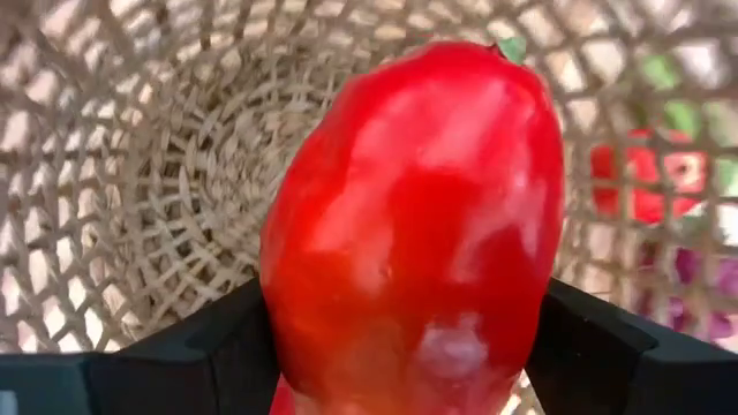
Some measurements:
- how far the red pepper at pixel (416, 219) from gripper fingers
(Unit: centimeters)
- 4.7 cm from the fingertips.
